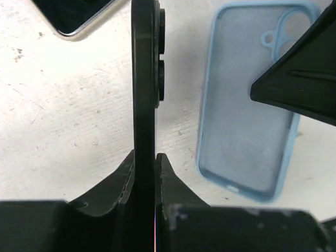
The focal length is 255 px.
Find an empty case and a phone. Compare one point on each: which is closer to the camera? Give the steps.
Empty case: at (247, 98), depth ≈ 19.9 cm
Phone: at (144, 67), depth ≈ 8.9 cm
Comparison: 8.9 < 19.9
Answer: phone
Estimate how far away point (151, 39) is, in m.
0.09
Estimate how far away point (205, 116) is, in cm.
22.1
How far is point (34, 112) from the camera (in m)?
0.23
